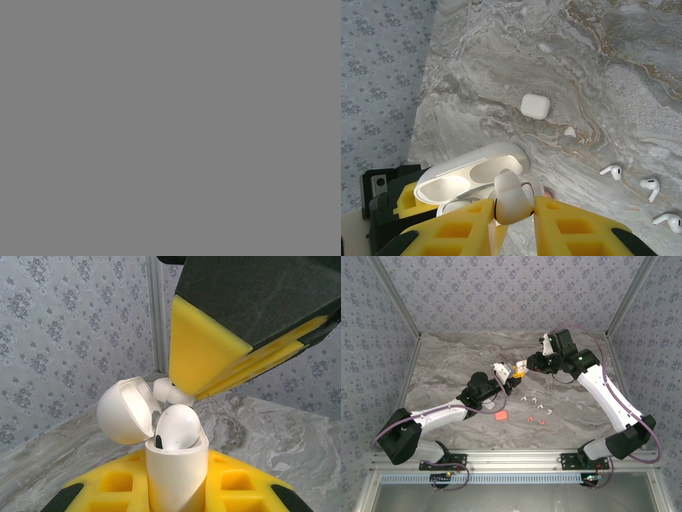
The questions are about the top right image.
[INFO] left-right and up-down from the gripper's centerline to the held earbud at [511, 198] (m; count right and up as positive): (-0.001, +0.009)
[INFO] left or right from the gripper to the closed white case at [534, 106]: right
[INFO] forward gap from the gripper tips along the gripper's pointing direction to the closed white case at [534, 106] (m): 0.306
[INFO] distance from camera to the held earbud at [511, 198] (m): 0.086
